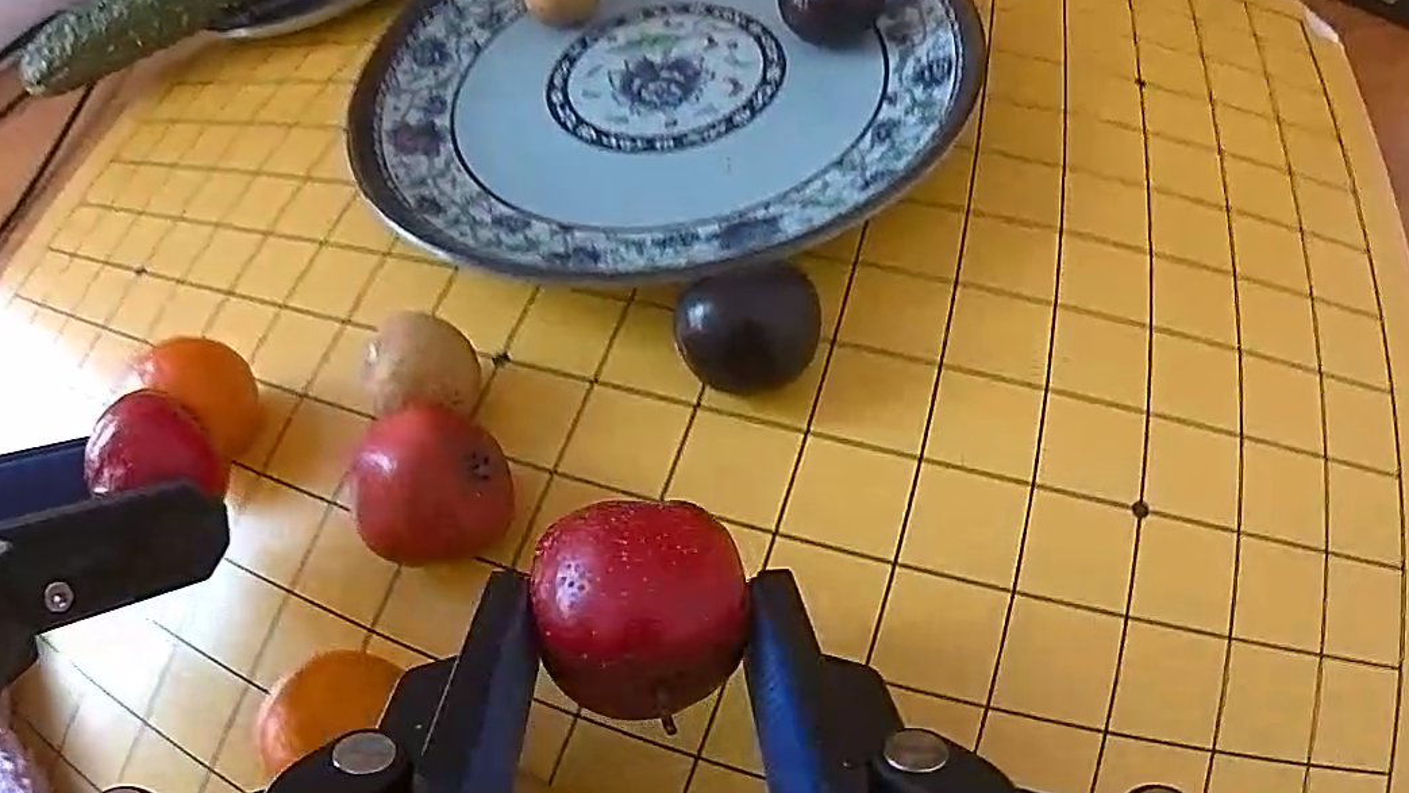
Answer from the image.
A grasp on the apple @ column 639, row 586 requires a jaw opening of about 29 mm.
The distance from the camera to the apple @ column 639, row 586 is 104 mm.
